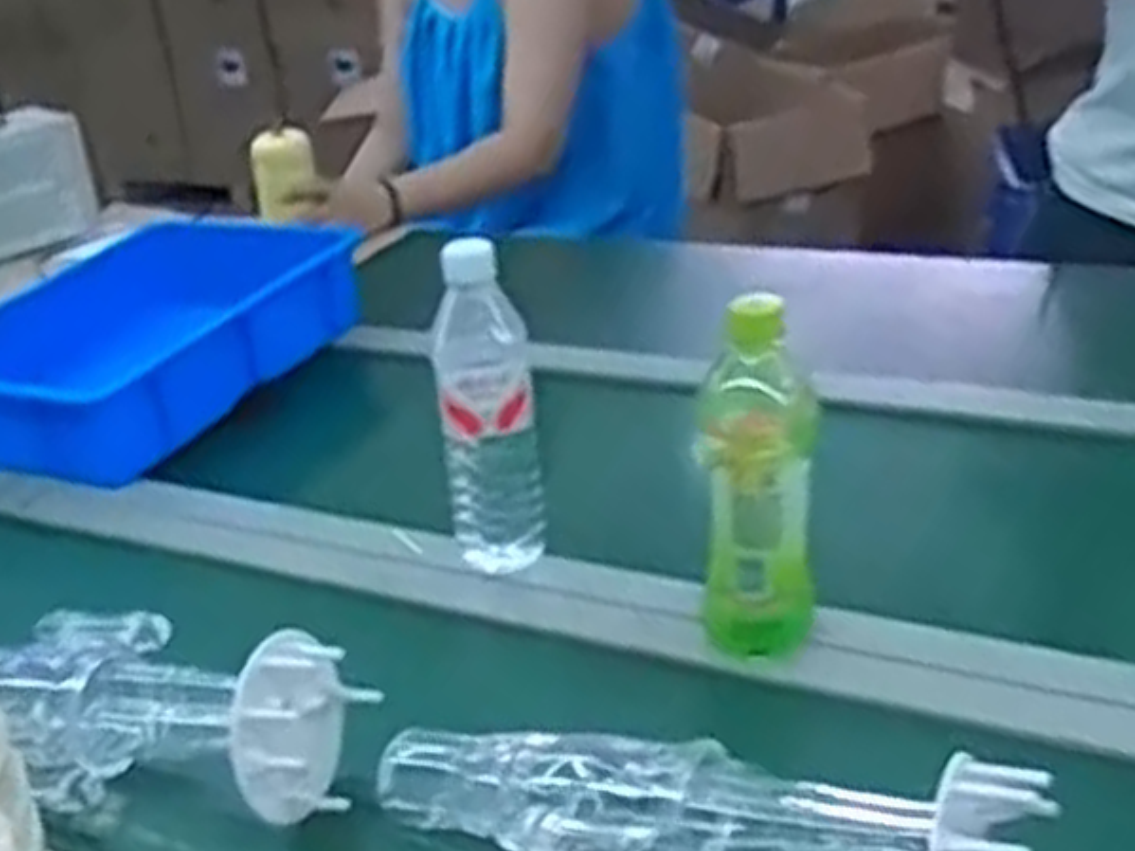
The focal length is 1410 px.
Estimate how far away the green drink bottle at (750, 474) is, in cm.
82.4
